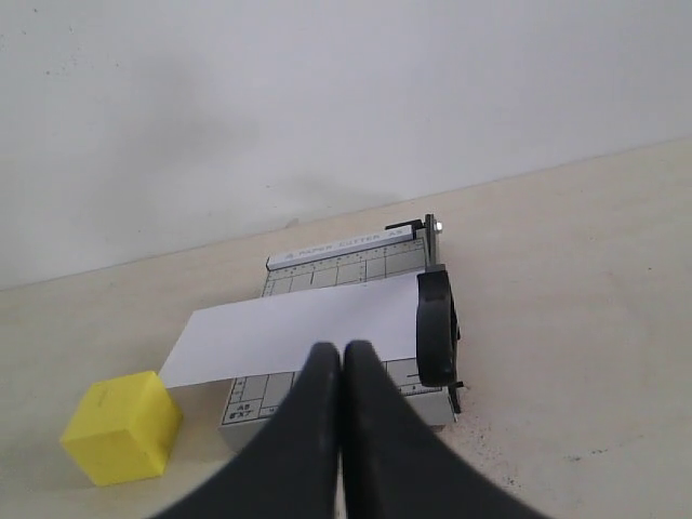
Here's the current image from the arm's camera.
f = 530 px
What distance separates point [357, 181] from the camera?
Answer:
Approximately 702 millimeters.
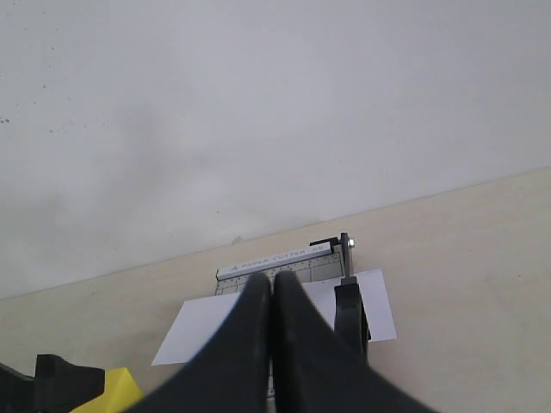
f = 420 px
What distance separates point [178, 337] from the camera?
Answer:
Approximately 513 millimeters.
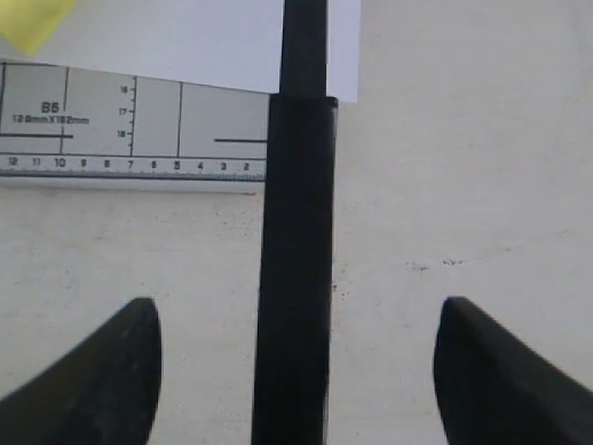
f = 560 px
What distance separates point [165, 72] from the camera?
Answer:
Approximately 253 millimeters.
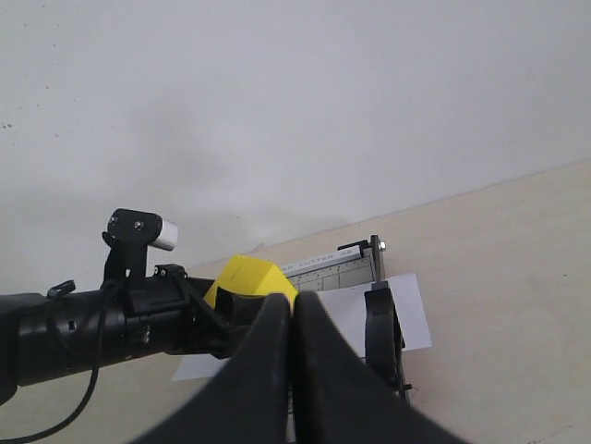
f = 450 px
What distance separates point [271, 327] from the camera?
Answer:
Approximately 95 millimeters.
